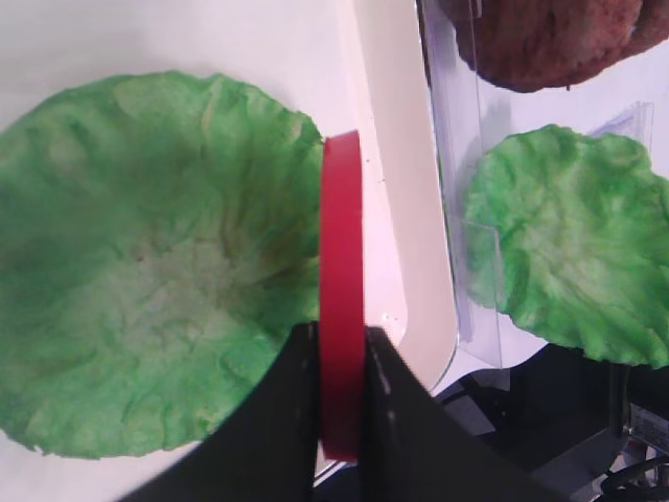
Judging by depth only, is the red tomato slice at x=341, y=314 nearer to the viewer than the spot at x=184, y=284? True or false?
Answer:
True.
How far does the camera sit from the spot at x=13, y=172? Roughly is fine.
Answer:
12 cm.
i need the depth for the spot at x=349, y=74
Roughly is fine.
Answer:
19 cm.
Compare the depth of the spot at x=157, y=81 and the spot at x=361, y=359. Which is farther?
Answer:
The spot at x=157, y=81.
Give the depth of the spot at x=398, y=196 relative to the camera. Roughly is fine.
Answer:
22 cm.
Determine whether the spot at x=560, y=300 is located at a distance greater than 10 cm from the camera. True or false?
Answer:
True.
